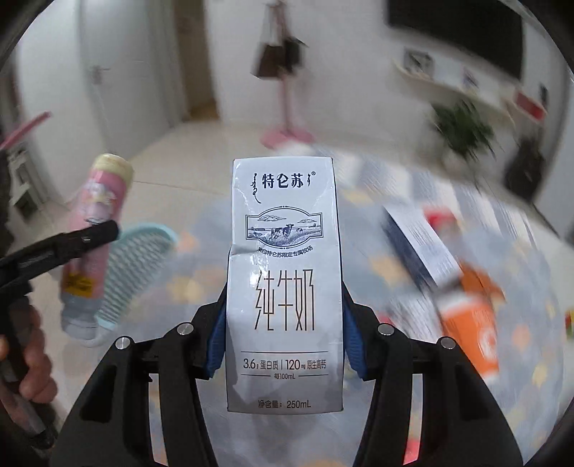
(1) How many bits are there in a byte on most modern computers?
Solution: Eight
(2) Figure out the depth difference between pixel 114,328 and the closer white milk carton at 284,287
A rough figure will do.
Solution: about 11 cm
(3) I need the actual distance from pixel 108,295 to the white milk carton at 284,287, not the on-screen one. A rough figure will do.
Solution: about 53 cm
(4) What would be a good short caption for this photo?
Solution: Robot gripper holding a carton
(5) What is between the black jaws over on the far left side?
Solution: A pink and whitish bottle-like object
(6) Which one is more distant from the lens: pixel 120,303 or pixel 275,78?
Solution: pixel 275,78
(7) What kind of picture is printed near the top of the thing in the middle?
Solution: It has a line drawing of cows in a pasture.
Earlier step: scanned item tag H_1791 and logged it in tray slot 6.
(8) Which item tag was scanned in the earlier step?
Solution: H_1791
